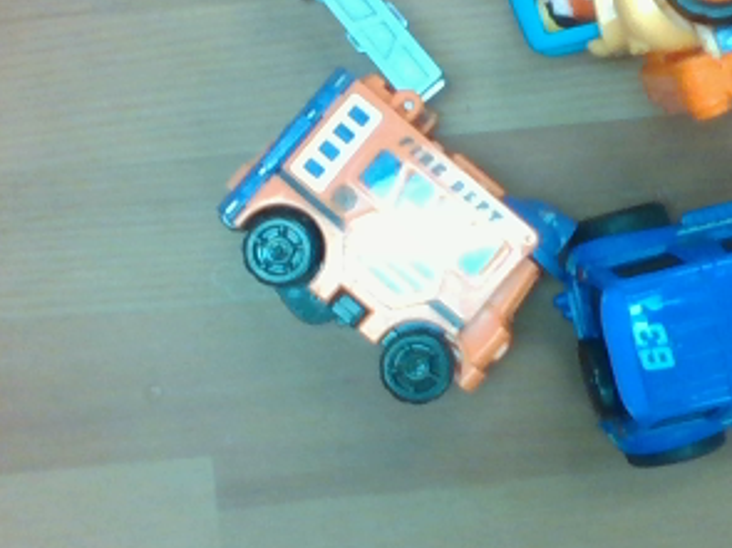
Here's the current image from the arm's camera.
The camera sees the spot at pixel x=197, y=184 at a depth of 16.1 in.
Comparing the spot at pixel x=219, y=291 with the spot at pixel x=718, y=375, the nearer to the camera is the spot at pixel x=718, y=375.
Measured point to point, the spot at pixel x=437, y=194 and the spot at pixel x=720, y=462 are 4.4 in apart.
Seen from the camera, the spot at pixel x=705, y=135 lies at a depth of 16.0 in.
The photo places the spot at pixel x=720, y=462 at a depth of 16.0 in.
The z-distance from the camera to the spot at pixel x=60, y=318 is 16.2 in.
